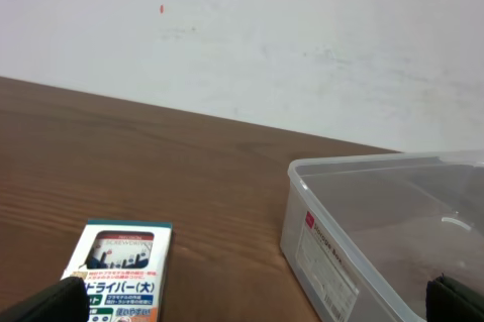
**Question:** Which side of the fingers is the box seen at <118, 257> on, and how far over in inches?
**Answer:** 5.0 in to the left

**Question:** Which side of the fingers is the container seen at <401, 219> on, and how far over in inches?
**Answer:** 6.8 in to the right

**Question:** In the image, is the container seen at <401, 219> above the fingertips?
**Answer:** Yes

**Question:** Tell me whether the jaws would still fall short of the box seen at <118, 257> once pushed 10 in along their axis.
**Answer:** No

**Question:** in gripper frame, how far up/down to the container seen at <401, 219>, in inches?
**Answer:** 6.5 in down

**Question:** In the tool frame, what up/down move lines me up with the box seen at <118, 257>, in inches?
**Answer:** 4.4 in down

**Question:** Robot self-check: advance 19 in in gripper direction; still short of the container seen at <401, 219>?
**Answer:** No

